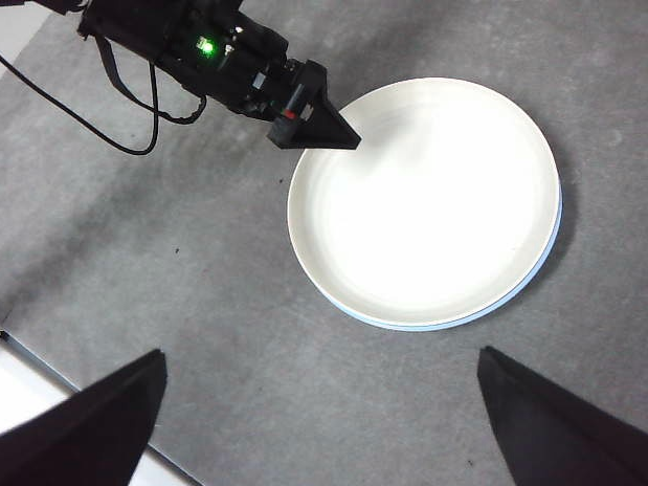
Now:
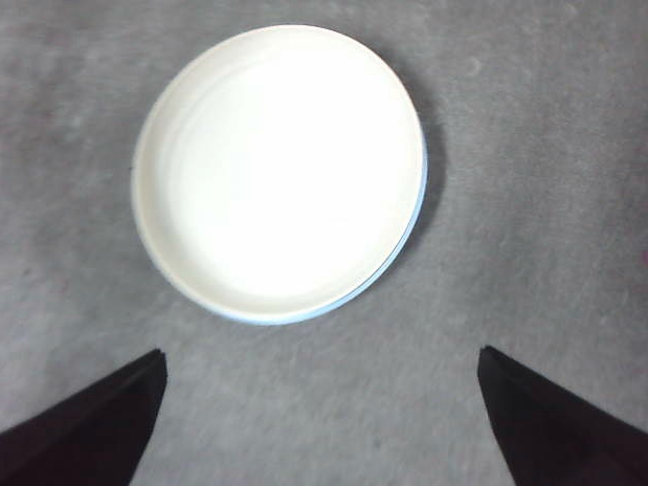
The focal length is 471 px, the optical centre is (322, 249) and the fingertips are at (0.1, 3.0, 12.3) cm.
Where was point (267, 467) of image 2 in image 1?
[360, 460]
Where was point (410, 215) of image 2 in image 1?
[538, 258]
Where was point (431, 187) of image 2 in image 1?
[560, 239]
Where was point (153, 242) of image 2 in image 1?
[294, 241]
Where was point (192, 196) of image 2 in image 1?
[332, 210]
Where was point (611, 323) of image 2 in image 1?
out of view
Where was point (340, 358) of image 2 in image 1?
[445, 377]
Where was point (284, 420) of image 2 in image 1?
[383, 421]
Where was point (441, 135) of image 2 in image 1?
[574, 193]
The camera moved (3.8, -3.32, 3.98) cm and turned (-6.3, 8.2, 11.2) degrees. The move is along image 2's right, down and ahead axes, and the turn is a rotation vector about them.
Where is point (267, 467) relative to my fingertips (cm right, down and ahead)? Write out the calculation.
Match in image 1: (360, 460)
Lens distortion: small
Corrected for the turn = (360, 460) rotated by (6.3, -8.2, -11.2) degrees = (326, 395)
Disparity in y = 395 - 467 = -72 px
Pixels from centre = 395 - 249 = 146 px
Depth = (focal length · move down - pixels from centre · move ahead) / disparity = (471 · (-3.32) - 146 · 3.98) / (-72) = (-1563.72 - 581.08) / (-72) = -2144.8 / (-72) = 29.8 cm
Right of the camera = (x - centre x) · depth / focal length = (267 - 322) · 29.8 / 471 = -3.5 cm
Down from the camera = (y - centre y) · depth / focal length = (467 - 249) · 29.8 / 471 = 13.8 cm
From the fingertips = (right, down, depth) - fingertips = (-3.5, 13.8, 29.8) - (0.1, 3.0, 12.3) = (-3.6, 10.8, 17.5) cm
If I closed now, would that point be between the fingertips? no
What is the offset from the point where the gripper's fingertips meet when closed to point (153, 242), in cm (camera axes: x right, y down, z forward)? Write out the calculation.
Match in image 1: (294, 241)
Lens distortion: small
Corrected for the turn = (294, 241) rotated by (6.3, -8.2, -11.2) degrees = (219, 201)
Disparity in x = 219 - 153 = 66 px
Pixels from centre = 219 - 322 = -103 px
Depth = (focal length · move right - pixels from centre · move ahead) / disparity = (471 · 3.8 - (-103) · 3.98) / 66 = (1789.8 - (-409.94)) / 66 = 2199.74 / 66 = 33.3 cm
Right of the camera = (x - centre x) · depth / focal length = (153 - 322) · 33.3 / 471 = -11.9 cm
Down from the camera = (y - centre y) · depth / focal length = (242 - 249) · 33.3 / 471 = -0.5 cm
From the fingertips = (right, down, depth) - fingertips = (-11.9, -0.5, 33.3) - (0.1, 3.0, 12.3) = (-12.0, -3.5, 21.0) cm
If I closed now, would that point be between the fingertips? no
